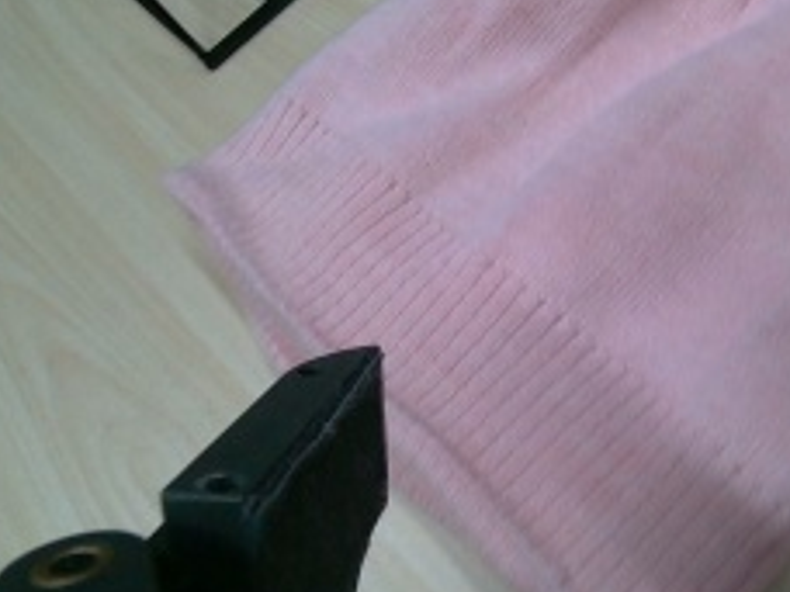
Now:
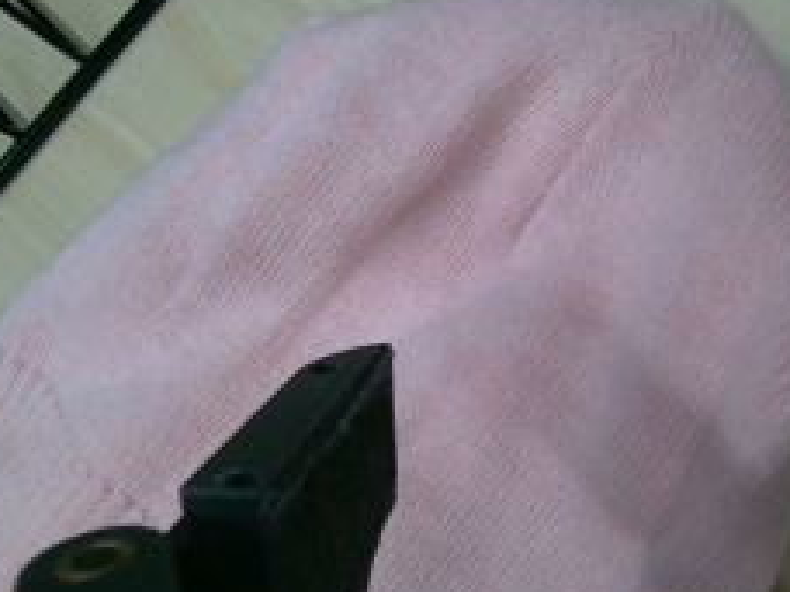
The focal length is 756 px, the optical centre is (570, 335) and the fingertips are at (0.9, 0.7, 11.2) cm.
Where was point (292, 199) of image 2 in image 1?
out of view
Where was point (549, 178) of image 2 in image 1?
out of view
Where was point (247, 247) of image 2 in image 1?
[528, 2]
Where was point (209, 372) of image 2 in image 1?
[477, 109]
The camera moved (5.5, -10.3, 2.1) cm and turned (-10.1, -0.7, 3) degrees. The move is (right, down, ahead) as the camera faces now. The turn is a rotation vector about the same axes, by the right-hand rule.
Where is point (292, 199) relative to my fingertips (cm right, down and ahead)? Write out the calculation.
Same point in image 1: out of view, so can't triangulate
Depth by eye ~ 15.7 cm
Right of the camera = (x - centre x) * depth / focal length = (292 - 570) * 15.7 / 756 = -5.8 cm
Down from the camera = (y - centre y) * depth / focal length = (199 - 335) * 15.7 / 756 = -2.8 cm
From the fingertips = (right, down, depth) - fingertips = (-5.8, -2.8, 15.7) - (0.9, 0.7, 11.2) = (-6.7, -3.5, 4.5) cm
Is that point where the fingertips would close? no
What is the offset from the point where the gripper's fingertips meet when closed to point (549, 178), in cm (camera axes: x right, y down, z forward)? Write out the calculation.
Same point in image 1: out of view, so can't triangulate
Depth by eye ~ 15.3 cm
Right of the camera = (x - centre x) * depth / focal length = (549 - 570) * 15.3 / 756 = -0.4 cm
Down from the camera = (y - centre y) * depth / focal length = (178 - 335) * 15.3 / 756 = -3.2 cm
From the fingertips = (right, down, depth) - fingertips = (-0.4, -3.2, 15.3) - (0.9, 0.7, 11.2) = (-1.3, -3.9, 4.1) cm
Is that point where the fingertips would close? no
